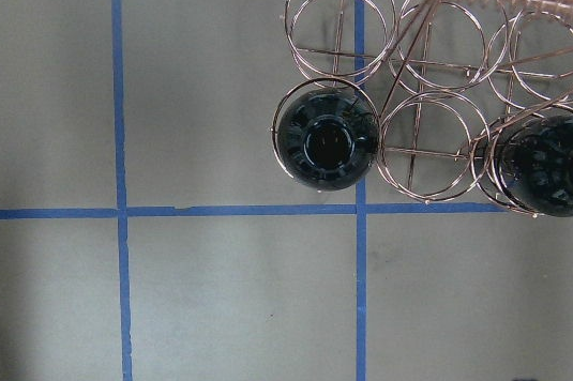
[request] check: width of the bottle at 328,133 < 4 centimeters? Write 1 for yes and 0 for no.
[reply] 0
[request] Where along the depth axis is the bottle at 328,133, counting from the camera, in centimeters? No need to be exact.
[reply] 24
